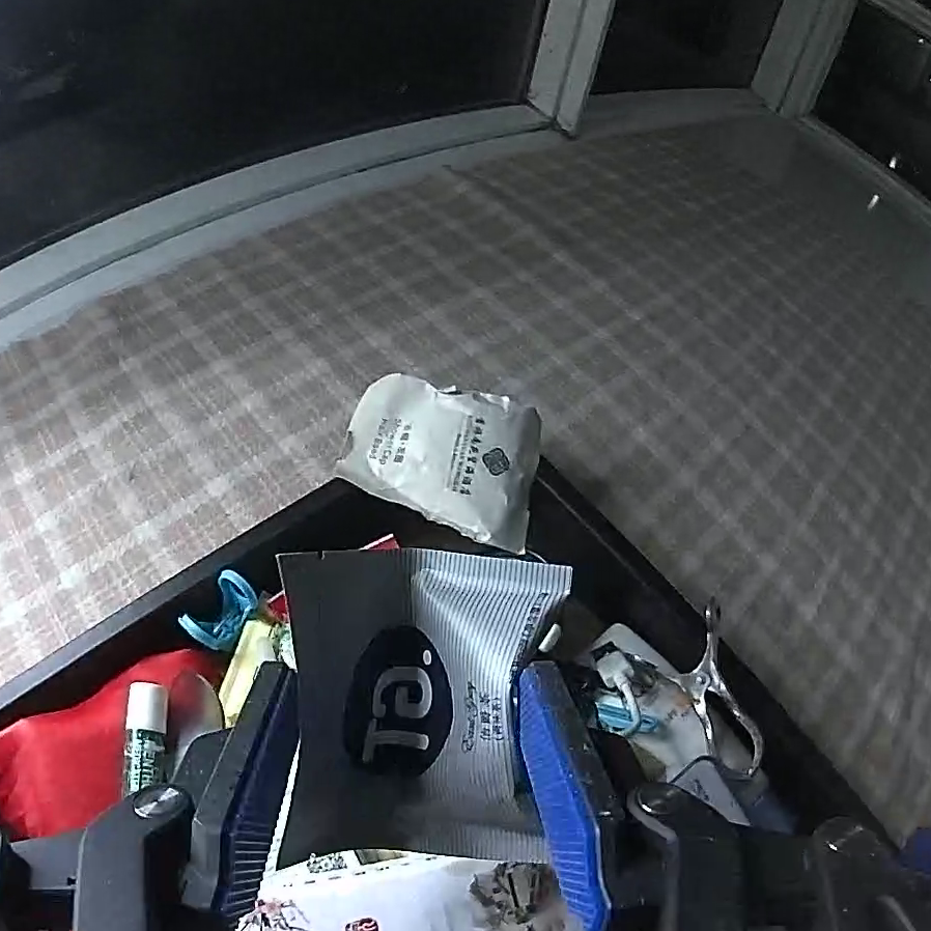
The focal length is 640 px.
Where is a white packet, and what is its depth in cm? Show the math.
Pixel: (445, 456)
Edges: (347, 426), (532, 482)
Span in the image = sqrt((532 - 347)**2 + (482 - 426)**2) = 193 px
Physical span ~ 9.1 cm
Distance = focal length * physical span / span in the image = 640 * 9.1 / 193 = 30.2 cm
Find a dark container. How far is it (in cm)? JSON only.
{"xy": [46, 690], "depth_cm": 23.7}
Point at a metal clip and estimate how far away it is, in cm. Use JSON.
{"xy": [714, 685], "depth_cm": 25.9}
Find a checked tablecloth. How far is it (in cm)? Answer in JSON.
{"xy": [523, 306], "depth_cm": 46.9}
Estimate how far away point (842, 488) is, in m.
0.414
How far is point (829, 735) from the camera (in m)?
0.312
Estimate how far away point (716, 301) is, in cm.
51.1
